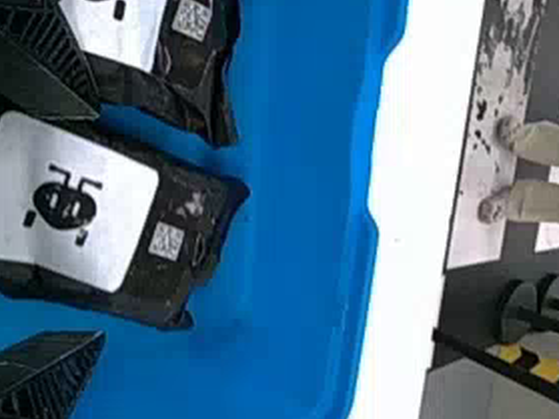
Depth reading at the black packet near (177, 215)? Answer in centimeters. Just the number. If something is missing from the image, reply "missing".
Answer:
19.6
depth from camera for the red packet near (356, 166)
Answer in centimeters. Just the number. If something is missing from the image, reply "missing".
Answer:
missing
